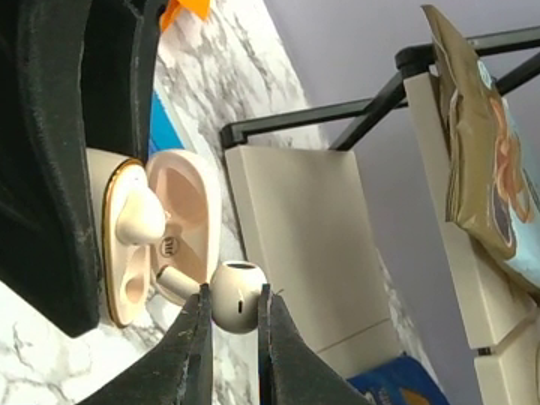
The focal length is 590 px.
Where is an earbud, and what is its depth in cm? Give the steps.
Pixel: (140, 227)
Opposite edges: (141, 186), (141, 245)
Span in the image = 245 − 186 = 59 px
Real span ≈ 1.6 cm
Distance from the camera = focal length × real span / span in the image = 590 × 1.6 / 59 = 16.0 cm
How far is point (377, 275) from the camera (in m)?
0.78
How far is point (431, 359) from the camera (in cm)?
89.8
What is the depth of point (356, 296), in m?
0.72
